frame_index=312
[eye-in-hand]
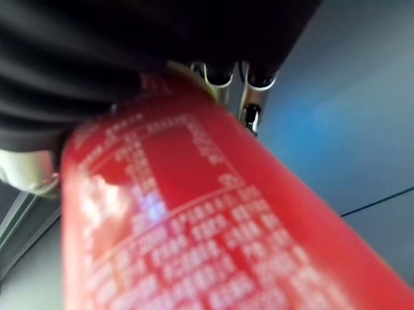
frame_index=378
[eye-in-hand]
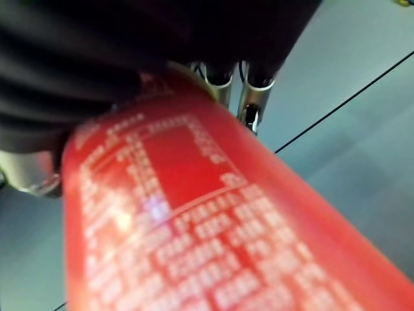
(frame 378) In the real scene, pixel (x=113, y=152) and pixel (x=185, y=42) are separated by 4 cm, point to point.
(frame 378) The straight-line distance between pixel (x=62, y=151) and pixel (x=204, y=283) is 7 cm.
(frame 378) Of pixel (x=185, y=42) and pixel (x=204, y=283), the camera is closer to pixel (x=204, y=283).
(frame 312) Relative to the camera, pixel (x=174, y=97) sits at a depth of 7 cm.
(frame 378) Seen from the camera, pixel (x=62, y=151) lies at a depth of 7 cm.
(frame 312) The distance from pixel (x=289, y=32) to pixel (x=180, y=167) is 6 cm.
